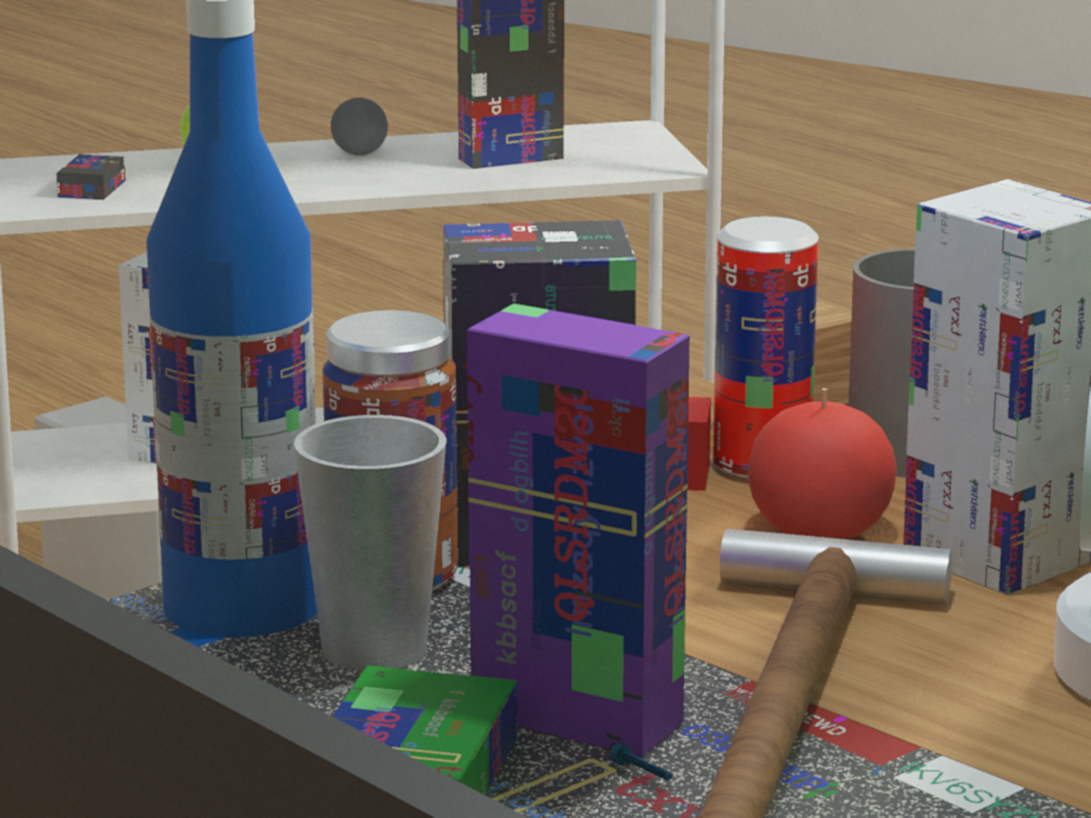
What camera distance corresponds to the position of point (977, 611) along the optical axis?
1.52 metres

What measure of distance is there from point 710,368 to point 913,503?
4.358ft

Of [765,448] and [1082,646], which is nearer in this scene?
[1082,646]

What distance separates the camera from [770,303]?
1643 millimetres

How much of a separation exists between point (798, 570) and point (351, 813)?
0.61 metres

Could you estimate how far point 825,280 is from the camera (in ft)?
14.25

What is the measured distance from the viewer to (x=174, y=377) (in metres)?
1.46

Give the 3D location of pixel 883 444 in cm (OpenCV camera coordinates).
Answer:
(16.9, 1.8, 158.4)

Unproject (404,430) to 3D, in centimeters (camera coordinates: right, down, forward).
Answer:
(-6.6, 1.0, 147.5)

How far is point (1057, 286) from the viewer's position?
1.50 meters

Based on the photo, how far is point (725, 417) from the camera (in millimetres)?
1676

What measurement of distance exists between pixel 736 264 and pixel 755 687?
1.035 feet

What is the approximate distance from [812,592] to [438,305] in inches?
109.47

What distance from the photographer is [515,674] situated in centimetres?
139.5

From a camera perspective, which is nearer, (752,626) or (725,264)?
(752,626)

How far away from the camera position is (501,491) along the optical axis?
1369 millimetres

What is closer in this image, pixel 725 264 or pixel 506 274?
pixel 506 274
